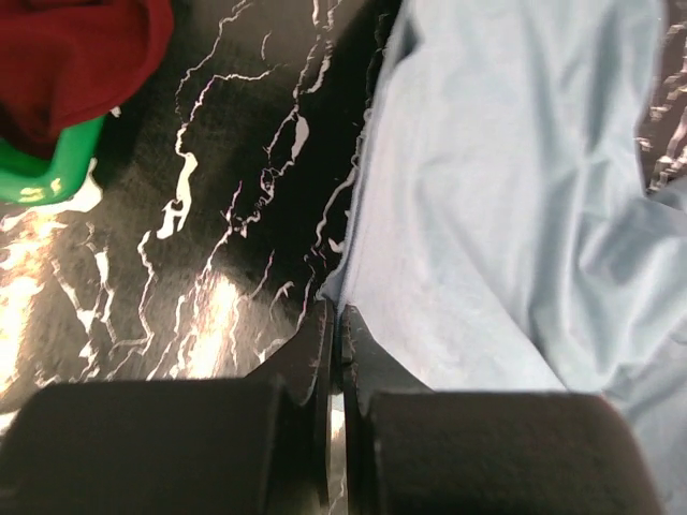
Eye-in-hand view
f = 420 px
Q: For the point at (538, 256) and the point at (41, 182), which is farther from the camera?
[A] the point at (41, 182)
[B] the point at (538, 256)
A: B
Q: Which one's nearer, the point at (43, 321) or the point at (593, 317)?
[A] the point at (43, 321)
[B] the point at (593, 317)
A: A
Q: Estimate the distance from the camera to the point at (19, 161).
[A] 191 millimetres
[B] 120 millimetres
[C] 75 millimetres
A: A
